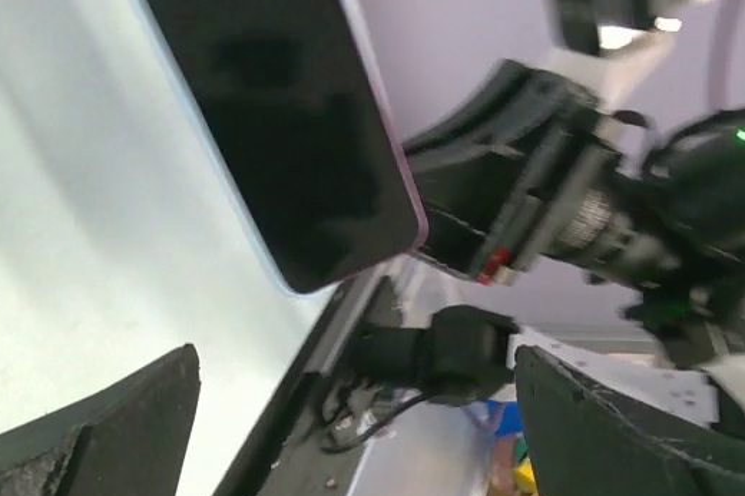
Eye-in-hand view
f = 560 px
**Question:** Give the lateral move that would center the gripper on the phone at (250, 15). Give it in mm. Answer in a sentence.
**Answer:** The side-to-side move that centers the gripper on the phone is 37 mm to the left.

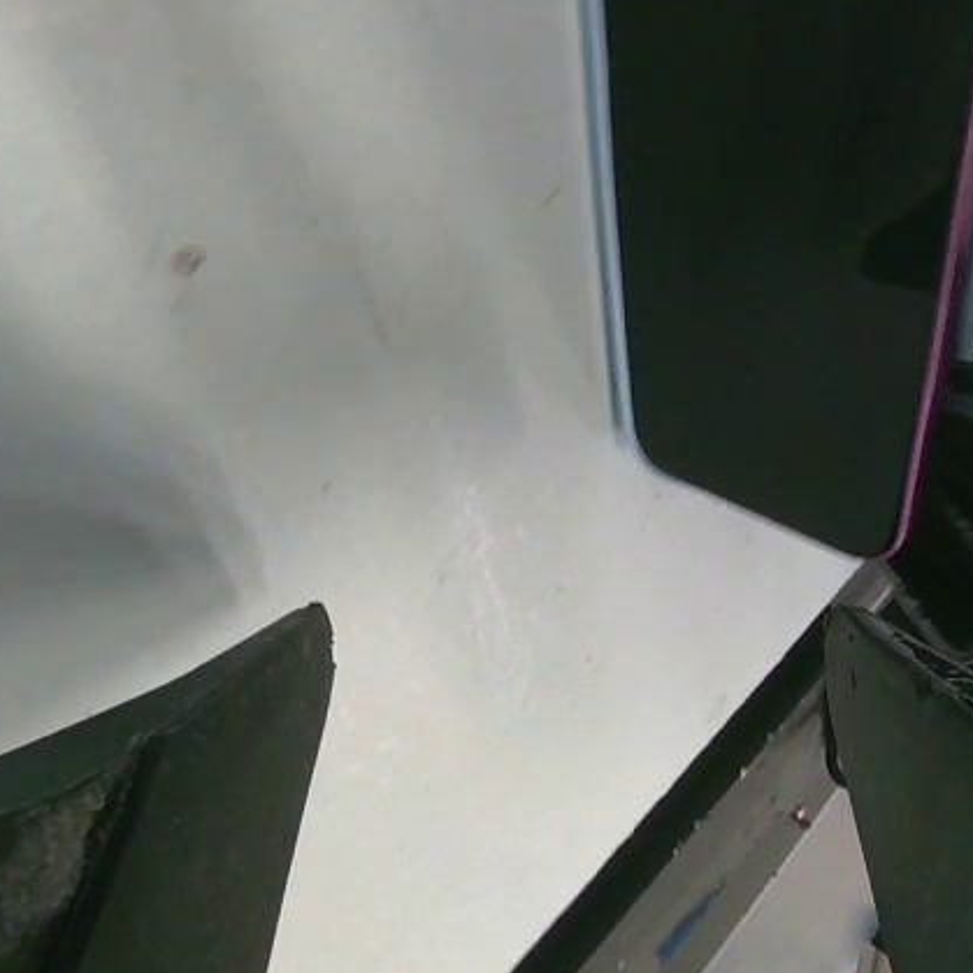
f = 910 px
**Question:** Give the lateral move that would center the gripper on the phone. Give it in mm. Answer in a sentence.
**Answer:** The side-to-side move that centers the gripper on the phone is 36 mm to the right.

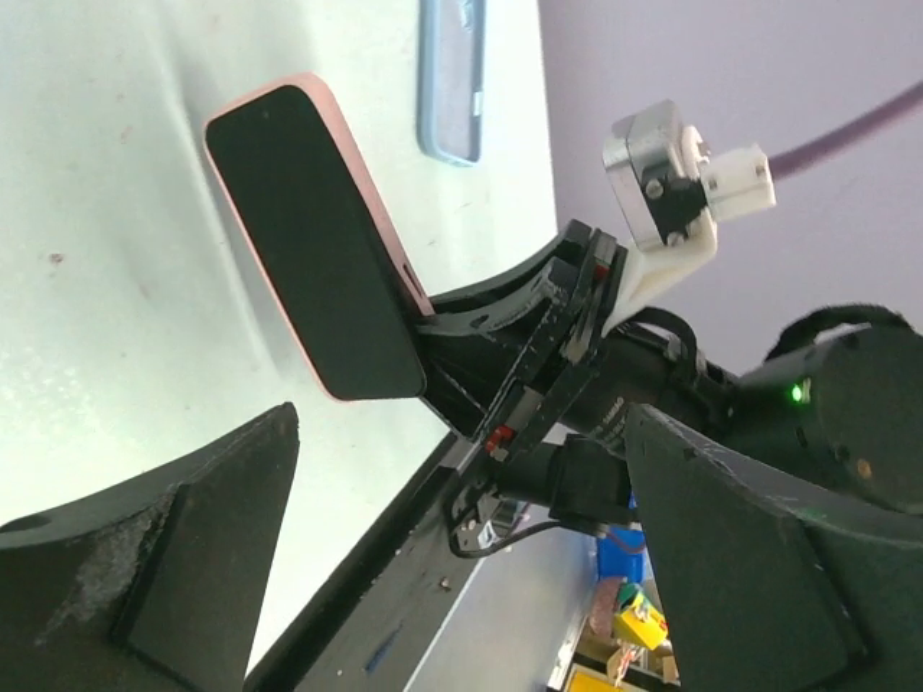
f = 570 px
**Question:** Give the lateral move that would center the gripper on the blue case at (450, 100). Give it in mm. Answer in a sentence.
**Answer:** The side-to-side move that centers the gripper on the blue case at (450, 100) is 9 mm to the left.

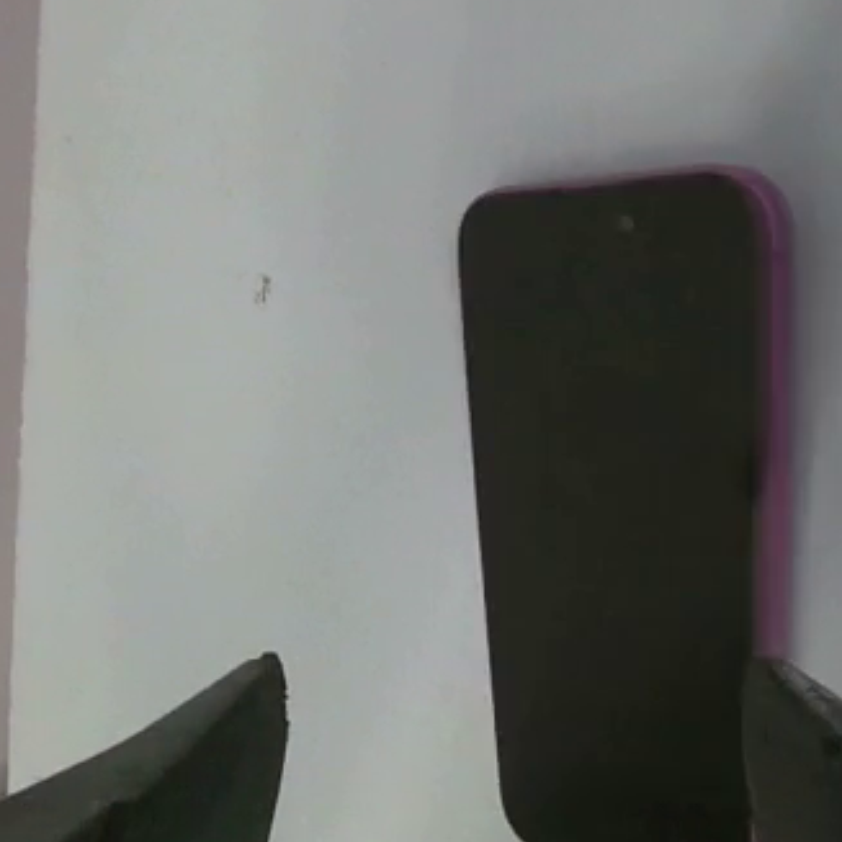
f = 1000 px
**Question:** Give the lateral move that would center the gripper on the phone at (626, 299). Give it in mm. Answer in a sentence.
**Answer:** The side-to-side move that centers the gripper on the phone is 21 mm to the right.

